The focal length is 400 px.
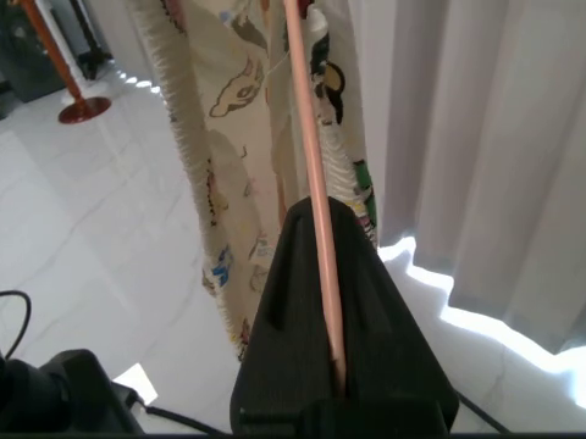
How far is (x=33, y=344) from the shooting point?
144.8cm

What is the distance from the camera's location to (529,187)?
936 millimetres

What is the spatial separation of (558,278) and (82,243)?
1840 millimetres

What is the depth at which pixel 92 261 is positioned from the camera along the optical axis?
67.50 inches

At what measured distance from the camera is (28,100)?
309.0 cm

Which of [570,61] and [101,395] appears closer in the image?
[101,395]

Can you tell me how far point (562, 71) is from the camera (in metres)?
0.77

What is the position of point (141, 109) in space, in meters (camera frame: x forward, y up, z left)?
(2.628, 0.749, 1.032)

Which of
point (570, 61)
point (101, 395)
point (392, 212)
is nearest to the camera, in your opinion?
point (101, 395)

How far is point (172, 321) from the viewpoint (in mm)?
1430

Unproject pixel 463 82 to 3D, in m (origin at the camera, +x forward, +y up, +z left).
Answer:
(0.957, 0.333, -0.411)

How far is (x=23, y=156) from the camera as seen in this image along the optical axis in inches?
98.20

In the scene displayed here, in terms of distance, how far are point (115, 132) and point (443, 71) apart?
7.009 feet

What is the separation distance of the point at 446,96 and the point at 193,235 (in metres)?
1.17

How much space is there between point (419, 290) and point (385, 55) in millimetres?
784

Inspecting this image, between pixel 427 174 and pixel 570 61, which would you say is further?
pixel 427 174

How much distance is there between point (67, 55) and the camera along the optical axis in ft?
9.98

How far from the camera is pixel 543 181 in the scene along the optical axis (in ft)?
2.96

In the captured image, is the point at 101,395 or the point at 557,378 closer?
the point at 101,395

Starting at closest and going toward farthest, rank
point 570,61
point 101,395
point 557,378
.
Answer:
point 101,395
point 570,61
point 557,378

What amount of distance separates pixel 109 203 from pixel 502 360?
1830 mm

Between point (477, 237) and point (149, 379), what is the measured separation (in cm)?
111.1

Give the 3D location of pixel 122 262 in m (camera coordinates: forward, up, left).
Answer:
(1.685, -0.188, 0.740)
